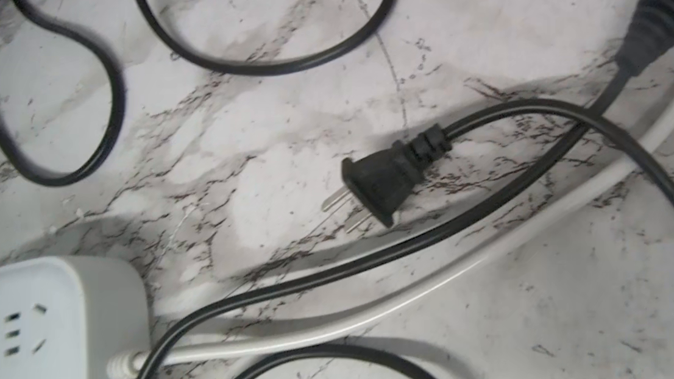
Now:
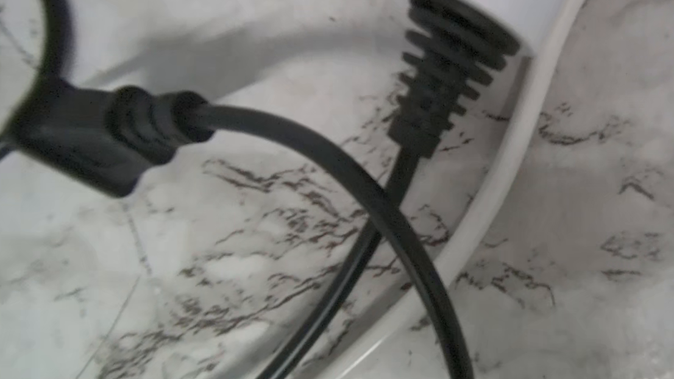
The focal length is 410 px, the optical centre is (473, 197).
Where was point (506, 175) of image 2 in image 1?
out of view
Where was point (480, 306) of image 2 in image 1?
[650, 196]
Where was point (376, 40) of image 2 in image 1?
[601, 19]
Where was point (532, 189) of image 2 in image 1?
out of view
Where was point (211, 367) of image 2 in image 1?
[437, 216]
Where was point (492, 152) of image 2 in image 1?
[672, 93]
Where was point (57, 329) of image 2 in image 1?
[327, 177]
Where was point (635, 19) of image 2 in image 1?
out of view
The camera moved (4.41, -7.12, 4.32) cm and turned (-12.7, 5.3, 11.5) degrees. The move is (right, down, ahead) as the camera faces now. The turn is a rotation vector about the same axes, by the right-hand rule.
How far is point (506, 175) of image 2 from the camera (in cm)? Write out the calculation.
Same point in image 1: out of view, so can't triangulate
Depth by eye ≈ 9.5 cm
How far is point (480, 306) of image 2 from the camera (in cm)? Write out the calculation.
Same point in image 1: (650, 196)
Lens distortion: small
With the camera's turn undone = (650, 196) rotated by (12.7, -5.3, -11.5) degrees = (599, 74)
Parallax in y = 74 - 306 = -232 px
Pixels from centre = 74 - 197 = -123 px
Depth = (focal length · move down - pixels from centre · move ahead) / parallax = (410 · (-7.12) - (-123) · 4.32) / (-232) = (-2919.2 - (-531.36)) / (-232) = -2387.84 / (-232) = 10.3 cm
